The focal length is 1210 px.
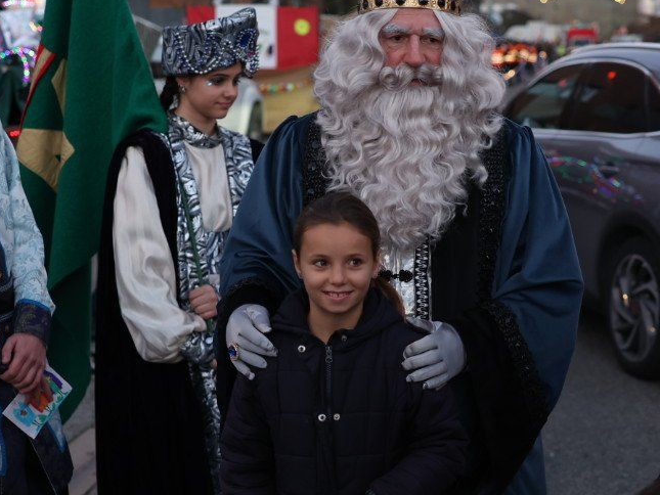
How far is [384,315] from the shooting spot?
8.04 ft

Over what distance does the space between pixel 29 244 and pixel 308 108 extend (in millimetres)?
13103

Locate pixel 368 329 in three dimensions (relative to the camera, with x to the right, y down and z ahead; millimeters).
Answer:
(79, 166, 2420)

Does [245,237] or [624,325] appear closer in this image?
[245,237]

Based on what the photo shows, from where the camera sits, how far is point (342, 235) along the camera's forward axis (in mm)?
2375

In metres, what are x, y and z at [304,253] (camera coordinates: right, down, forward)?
(-0.05, 0.01, 2.42)

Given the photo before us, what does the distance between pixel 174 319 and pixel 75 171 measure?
1.81 feet

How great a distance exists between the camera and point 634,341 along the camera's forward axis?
681cm

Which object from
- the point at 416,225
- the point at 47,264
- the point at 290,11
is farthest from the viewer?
the point at 290,11

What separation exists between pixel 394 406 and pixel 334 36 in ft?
3.64

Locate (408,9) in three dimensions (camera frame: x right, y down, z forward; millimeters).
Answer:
(193, -569, 2962)

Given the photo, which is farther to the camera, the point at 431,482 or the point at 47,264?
the point at 47,264

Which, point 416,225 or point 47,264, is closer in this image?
point 416,225

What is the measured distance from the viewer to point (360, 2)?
10.2 ft

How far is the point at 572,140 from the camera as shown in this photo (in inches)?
294

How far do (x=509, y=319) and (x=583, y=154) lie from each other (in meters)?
4.79

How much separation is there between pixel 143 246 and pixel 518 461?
135 centimetres

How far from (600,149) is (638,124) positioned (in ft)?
1.05

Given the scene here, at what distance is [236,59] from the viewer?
380 cm

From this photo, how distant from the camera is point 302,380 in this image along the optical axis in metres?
2.40

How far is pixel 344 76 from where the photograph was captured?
2.96m

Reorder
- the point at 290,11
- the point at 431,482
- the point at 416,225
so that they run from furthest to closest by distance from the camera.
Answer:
1. the point at 290,11
2. the point at 416,225
3. the point at 431,482

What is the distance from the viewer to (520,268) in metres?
2.81
